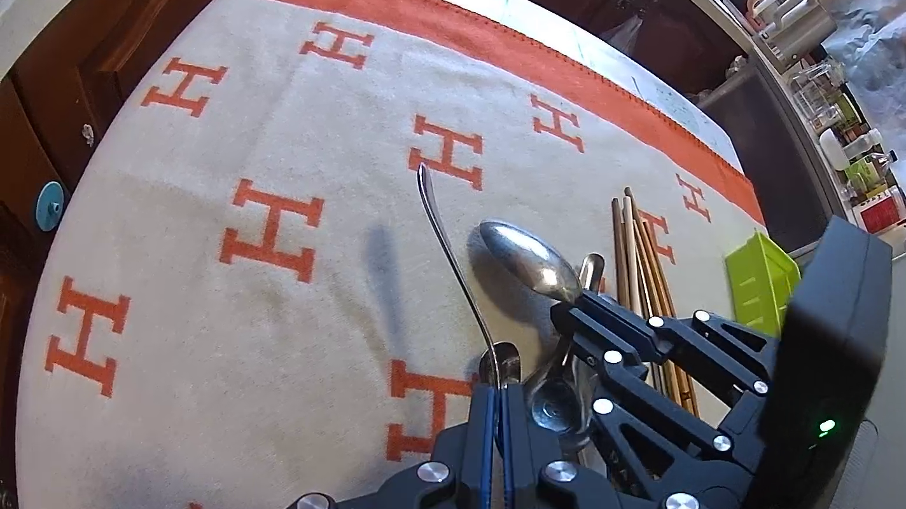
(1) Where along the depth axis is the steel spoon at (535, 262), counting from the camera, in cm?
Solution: 19.6 cm
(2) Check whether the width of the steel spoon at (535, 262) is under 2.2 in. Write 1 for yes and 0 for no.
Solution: 1
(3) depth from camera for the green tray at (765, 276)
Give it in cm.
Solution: 30.1 cm
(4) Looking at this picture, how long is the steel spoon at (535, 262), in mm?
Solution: 62 mm
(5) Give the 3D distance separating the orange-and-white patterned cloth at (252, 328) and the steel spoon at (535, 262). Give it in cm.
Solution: 13.7 cm
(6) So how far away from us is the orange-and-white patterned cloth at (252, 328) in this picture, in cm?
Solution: 14.1 cm
